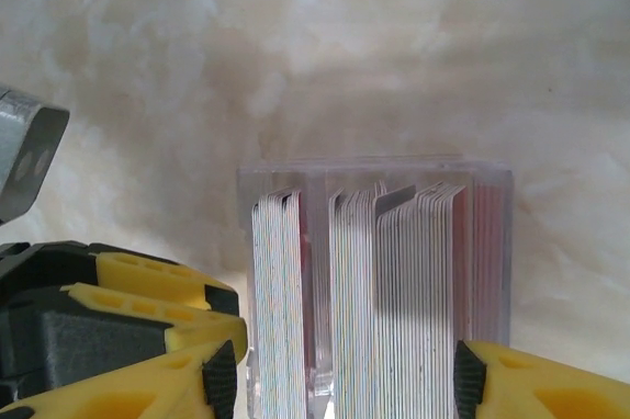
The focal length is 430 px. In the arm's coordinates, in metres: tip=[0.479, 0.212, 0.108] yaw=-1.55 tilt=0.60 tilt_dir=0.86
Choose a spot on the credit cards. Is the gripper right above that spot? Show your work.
Credit cards: at (402, 303)
Spot straight below the gripper: (385, 327)
Error right in the image ≈ 0.004 m
Error up in the image ≈ 0.008 m
Image right, in the arm's axes = (cos(yaw), sin(yaw)) = (cos(-1.55), sin(-1.55)) = (0.021, -1.000)
Image up, in the arm's axes = (-sin(yaw), cos(yaw)) = (1.000, 0.021)
Move = error right × image right + error up × image up = 0.004 × (0.021, -1.000) + 0.008 × (1.000, 0.021) = (0.008, -0.004) m
Goal = tip + move = (0.479, 0.212) + (0.008, -0.004) = (0.487, 0.208) m
Distance to move = √(0.008² + (-0.004)²) = 0.009 m
Lined up (within 0.02 m)? 0.009 < 0.02, so yes
